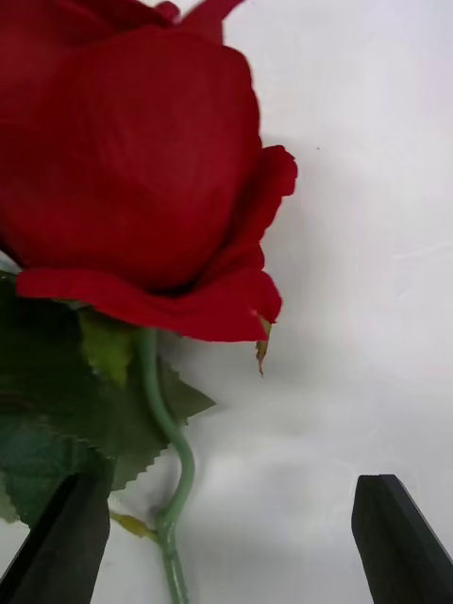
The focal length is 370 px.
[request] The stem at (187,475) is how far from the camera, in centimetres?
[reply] About 12.5 centimetres.
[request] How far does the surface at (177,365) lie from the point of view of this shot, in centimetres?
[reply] I'd estimate 12.6 centimetres.
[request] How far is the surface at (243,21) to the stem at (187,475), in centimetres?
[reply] My estimate is 15.2 centimetres.
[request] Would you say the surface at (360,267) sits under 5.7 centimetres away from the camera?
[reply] no
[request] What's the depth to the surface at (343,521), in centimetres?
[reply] The camera is 12.7 centimetres from the surface at (343,521).
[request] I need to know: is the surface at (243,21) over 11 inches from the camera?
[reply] no
